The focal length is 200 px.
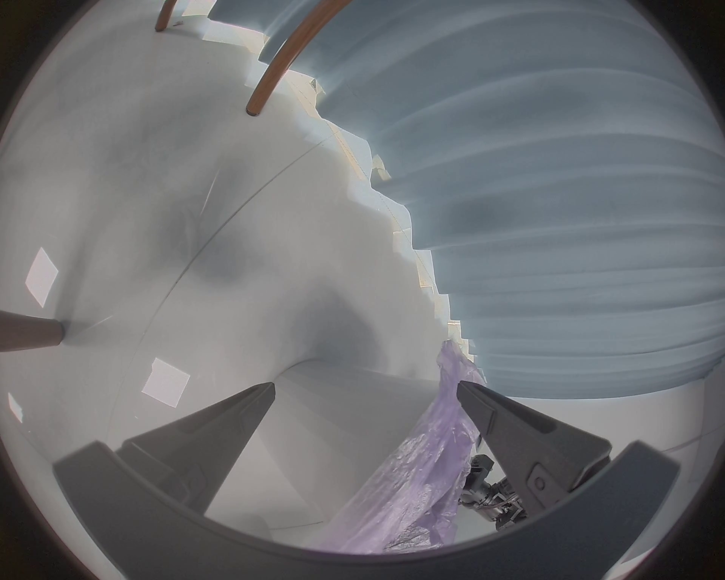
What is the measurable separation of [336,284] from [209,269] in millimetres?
225

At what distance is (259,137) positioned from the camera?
0.26m

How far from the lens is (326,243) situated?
0.37 meters

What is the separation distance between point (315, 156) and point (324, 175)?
0.05m

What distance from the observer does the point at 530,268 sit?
0.44 metres

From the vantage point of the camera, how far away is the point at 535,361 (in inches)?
30.62

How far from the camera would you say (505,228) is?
1.245 ft

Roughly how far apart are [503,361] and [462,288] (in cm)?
66.3

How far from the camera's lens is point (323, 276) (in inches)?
14.18

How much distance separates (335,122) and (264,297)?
38.3 centimetres

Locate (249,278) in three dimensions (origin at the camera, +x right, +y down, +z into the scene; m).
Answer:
(-0.159, -0.017, 0.253)

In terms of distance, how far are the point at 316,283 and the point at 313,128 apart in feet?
1.13

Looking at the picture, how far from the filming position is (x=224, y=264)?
227 mm

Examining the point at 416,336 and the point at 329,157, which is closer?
the point at 329,157

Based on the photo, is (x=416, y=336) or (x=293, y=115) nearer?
(x=293, y=115)

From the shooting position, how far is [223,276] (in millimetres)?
225

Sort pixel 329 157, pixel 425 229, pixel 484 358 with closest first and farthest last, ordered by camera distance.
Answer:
pixel 329 157 < pixel 425 229 < pixel 484 358

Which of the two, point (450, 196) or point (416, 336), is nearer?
point (450, 196)

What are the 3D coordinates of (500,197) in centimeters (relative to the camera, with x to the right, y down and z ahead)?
(31.2, -21.1, 36.0)

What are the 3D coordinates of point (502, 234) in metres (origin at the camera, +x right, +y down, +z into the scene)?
(0.340, -0.137, 0.403)

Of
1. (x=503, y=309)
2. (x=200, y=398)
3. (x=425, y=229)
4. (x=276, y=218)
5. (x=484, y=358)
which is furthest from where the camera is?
(x=484, y=358)

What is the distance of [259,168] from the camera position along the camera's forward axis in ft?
0.87

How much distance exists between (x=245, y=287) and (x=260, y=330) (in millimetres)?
66
